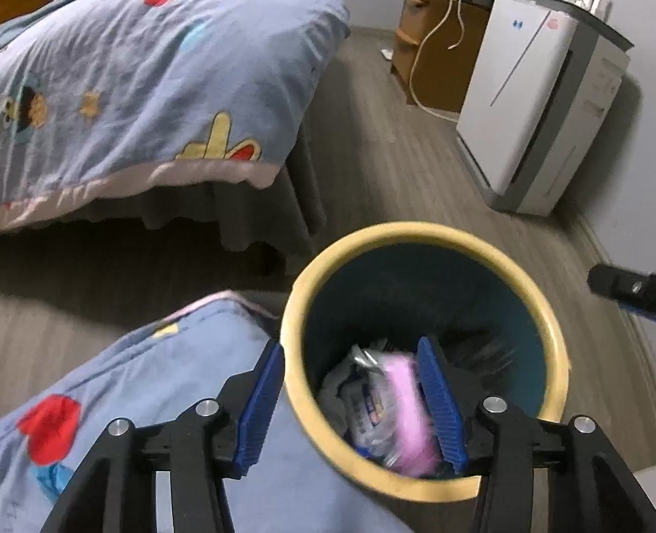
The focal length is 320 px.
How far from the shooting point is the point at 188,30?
22.0 centimetres

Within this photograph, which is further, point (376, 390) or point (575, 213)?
point (575, 213)

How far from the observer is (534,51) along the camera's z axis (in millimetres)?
483

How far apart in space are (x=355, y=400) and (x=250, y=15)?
0.454 m

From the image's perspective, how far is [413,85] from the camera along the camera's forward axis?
1.095 m

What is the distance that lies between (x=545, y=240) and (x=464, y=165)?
35.1 cm

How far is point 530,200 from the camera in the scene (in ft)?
2.413

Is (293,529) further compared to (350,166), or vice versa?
(350,166)

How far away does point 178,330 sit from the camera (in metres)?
0.254

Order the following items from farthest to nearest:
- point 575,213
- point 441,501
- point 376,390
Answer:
point 575,213 → point 376,390 → point 441,501

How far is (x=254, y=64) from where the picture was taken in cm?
21.3

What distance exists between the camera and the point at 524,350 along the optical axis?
27.4 centimetres

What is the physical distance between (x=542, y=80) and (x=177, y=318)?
0.781m

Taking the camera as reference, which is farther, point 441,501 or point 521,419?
point 441,501

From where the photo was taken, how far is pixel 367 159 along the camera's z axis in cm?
86.3

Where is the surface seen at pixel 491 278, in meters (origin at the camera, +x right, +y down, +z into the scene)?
(0.174, 0.013, 0.307)

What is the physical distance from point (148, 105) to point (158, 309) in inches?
15.30

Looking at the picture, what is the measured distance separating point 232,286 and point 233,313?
0.304 m

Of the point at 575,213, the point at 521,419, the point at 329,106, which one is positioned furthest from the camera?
the point at 329,106

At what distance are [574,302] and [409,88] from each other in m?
1.008

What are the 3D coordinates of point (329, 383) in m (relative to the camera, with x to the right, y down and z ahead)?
(0.000, 0.159, 0.414)

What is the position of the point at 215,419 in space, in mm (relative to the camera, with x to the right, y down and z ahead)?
(-29, 38, 70)

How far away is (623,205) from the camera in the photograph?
1.743 ft
